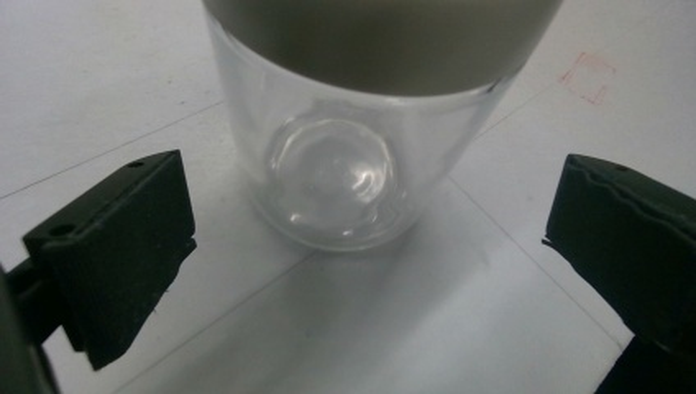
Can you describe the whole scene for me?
Two dark gripper fingers are open on either side of a see-through container with a grey upper part. It stands on a pale surface marked with thin lines, and there is a faint reddish square mark towards the upper right.
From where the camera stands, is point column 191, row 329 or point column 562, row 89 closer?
point column 191, row 329
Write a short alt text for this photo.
A clear container with a grey upper part stands on a pale surface between two dark gripper fingers.
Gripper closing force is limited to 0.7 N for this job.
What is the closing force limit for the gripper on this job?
The closing force limit is 0.7 N.
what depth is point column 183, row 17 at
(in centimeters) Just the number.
21.2
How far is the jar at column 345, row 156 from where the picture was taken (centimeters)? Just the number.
17.4
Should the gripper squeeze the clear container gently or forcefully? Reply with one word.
Gently
